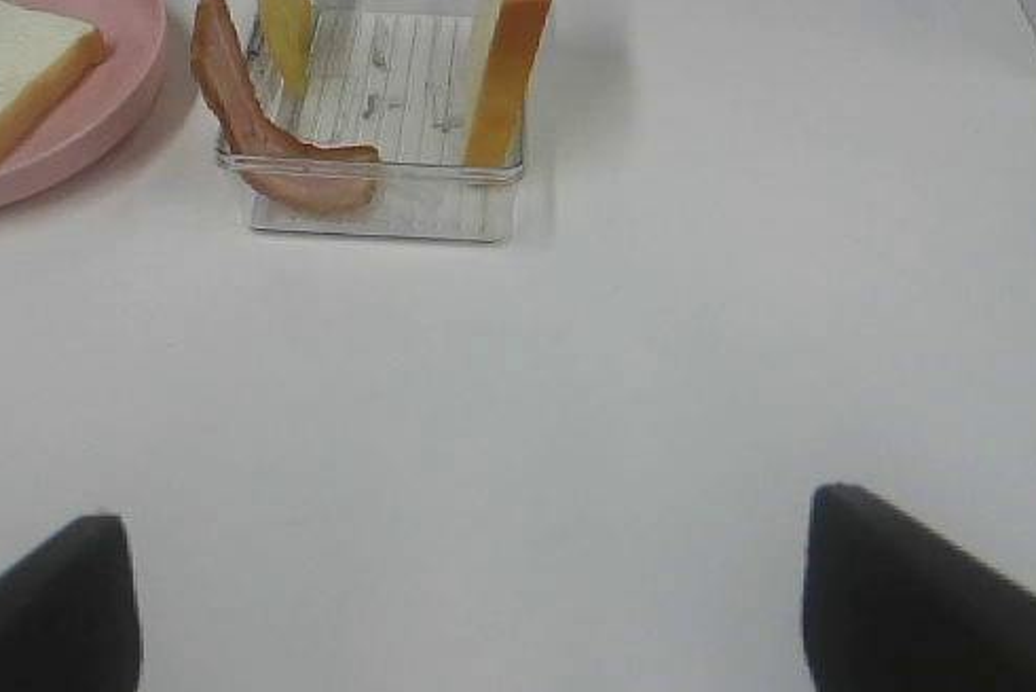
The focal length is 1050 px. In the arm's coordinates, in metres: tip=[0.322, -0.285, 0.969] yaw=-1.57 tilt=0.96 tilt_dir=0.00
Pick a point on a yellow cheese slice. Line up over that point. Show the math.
Yellow cheese slice: pixel (282, 3)
Where the gripper would land: below the image
Gap right in the image ≈ -0.076 m
Gap up in the image ≈ 0.374 m
Image right, in the arm's axes = (cos(yaw), sin(yaw)) = (cos(-1.57), sin(-1.57)) = (0.001, -1.000)
Image up, in the arm's axes = (-sin(yaw), cos(yaw)) = (1.000, 0.001)
Move = gap right · image right + gap up · image up = -0.076 · (0.001, -1.000) + 0.374 · (1.000, 0.001) = (0.374, 0.076) m
New position = tip + move = (0.322, -0.285) + (0.374, 0.076) = (0.696, -0.209) m
Length of the move = √(0.374² + 0.076²) = 0.382 m
Lined up before the move (within 0.02 m)? 0.382 ≥ 0.02, so no
